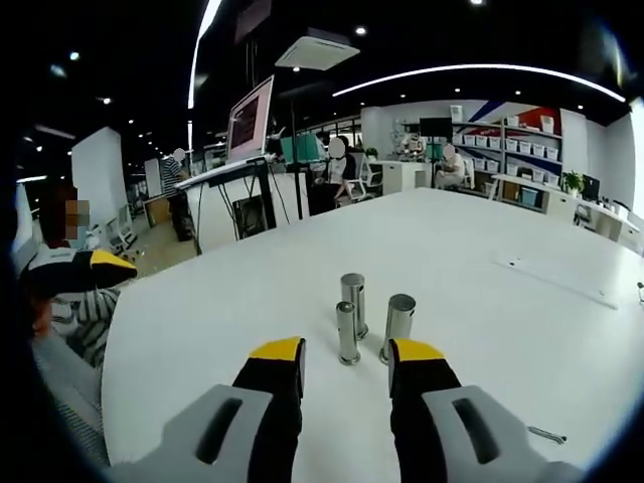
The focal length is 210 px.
Operator: For the log: distance between the surface at (188, 381) and the surface at (416, 257)?
(a) 35.0 centimetres
(b) 20.7 centimetres
(c) 12.2 centimetres
(d) 59.1 centimetres
Robot: (a) 35.0 centimetres
Operator: For the log: distance between the surface at (211, 307) and the surface at (271, 184)?
(a) 189.9 centimetres
(b) 278.9 centimetres
Robot: (a) 189.9 centimetres
Operator: For the log: distance between the surface at (493, 254) and the surface at (513, 286)?
(a) 15.0 centimetres
(b) 21.3 centimetres
(c) 30.2 centimetres
(d) 10.5 centimetres
Robot: (d) 10.5 centimetres
Operator: Which lies at the greater depth: the surface at (188, 381) or the surface at (493, 254)?
(a) the surface at (493, 254)
(b) the surface at (188, 381)
Robot: (a) the surface at (493, 254)
Operator: Guess how far the surface at (271, 184) is from the lens.
(a) 304.9 centimetres
(b) 194.8 centimetres
(c) 746.6 centimetres
(d) 477.1 centimetres
Robot: (b) 194.8 centimetres
Operator: When you look at this photo, can you tell me which of the two, the surface at (393, 170) or the surface at (211, 307), is positioned farther away from the camera that took it?
(a) the surface at (393, 170)
(b) the surface at (211, 307)
Robot: (a) the surface at (393, 170)
Operator: Which sits in front relative to the camera, the surface at (416, 257) or the surface at (513, 286)?
(a) the surface at (513, 286)
(b) the surface at (416, 257)
Robot: (a) the surface at (513, 286)
